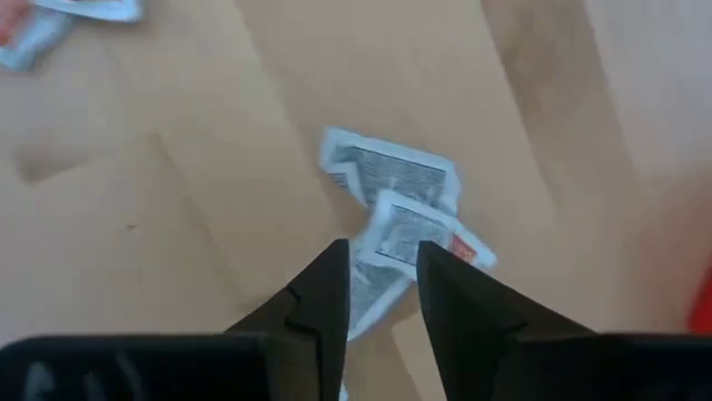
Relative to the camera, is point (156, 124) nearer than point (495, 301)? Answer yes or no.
No.

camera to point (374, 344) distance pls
146 millimeters.

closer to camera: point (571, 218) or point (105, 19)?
Point (105, 19).

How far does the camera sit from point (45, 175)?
126 millimeters.

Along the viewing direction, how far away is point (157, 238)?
133 millimeters.

